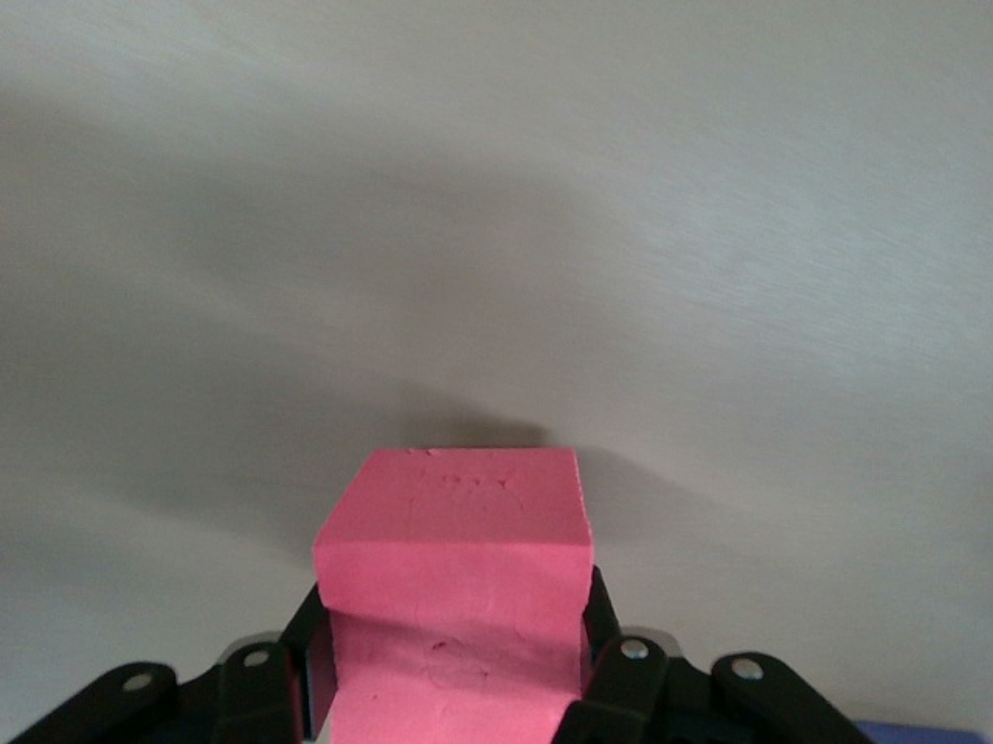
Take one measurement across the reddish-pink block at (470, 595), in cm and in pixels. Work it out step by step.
True size ≈ 5.6 cm
Edges: (321, 595), (587, 595)
Apparent size = 587 - 321 = 266 px
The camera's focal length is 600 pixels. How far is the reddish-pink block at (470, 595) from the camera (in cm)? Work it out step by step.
Depth = focal length × true size / apparent size = 600 × 5.6 / 266 = 12.6 cm
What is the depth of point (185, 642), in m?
0.229
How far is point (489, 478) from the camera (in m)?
0.157
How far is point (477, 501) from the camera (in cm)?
14.4
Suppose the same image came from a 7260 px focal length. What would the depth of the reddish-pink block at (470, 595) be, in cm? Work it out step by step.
Depth = focal length × true size / apparent size = 7260 × 5.6 / 266 = 152.8 cm
